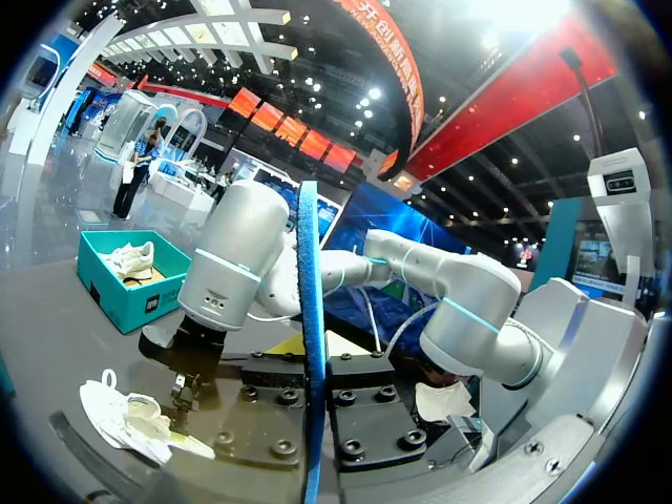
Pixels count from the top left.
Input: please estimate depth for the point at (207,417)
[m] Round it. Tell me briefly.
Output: 0.3 metres from the camera.
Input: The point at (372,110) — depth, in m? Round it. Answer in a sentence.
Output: It's about 4.8 metres away.
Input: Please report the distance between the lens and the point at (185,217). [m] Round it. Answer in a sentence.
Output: I'd estimate 3.9 metres.
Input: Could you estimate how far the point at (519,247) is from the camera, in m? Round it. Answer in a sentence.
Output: I'd say 5.6 metres.
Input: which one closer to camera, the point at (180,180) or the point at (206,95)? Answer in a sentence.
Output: Pretty sure it's the point at (180,180).
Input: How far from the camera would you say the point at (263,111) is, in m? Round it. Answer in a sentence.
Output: It's roughly 5.9 metres from the lens.
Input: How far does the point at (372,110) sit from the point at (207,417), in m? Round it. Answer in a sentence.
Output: That's roughly 6.2 metres.
